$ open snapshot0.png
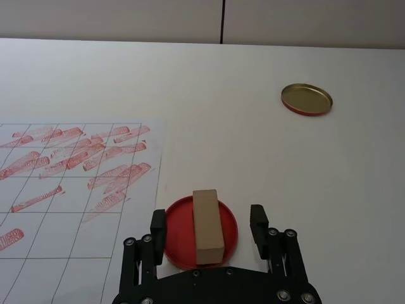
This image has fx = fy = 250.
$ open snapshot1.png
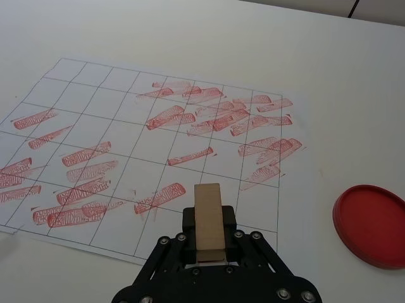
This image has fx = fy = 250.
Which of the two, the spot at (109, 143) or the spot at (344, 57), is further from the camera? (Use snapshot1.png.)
Seen from the camera, of the spot at (109, 143) and the spot at (344, 57) the further one is the spot at (344, 57).
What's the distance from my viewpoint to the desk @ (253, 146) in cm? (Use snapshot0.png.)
The camera's distance to the desk @ (253, 146) comes out to 28.2 centimeters.
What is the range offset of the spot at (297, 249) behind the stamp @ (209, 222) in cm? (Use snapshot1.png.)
Relative to the camera, the spot at (297, 249) is deeper than the stamp @ (209, 222) by 2.5 centimeters.
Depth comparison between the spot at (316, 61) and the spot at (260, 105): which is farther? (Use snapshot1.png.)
Between the spot at (316, 61) and the spot at (260, 105), the greater distance from the camera belongs to the spot at (316, 61).
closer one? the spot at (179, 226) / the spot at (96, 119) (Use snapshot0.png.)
Between the spot at (179, 226) and the spot at (96, 119), the one closer to the camera is the spot at (179, 226).
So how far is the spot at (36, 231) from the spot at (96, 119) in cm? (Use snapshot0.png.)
As the crow flies, the spot at (36, 231) to the spot at (96, 119) is 14.5 centimeters.
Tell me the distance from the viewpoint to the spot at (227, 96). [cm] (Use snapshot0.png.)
The depth of the spot at (227, 96) is 34.1 centimeters.
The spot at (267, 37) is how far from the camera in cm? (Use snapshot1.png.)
The range from the camera to the spot at (267, 37) is 33.0 centimeters.
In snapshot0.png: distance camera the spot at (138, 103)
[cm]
The camera sees the spot at (138, 103) at a depth of 32.9 centimeters.
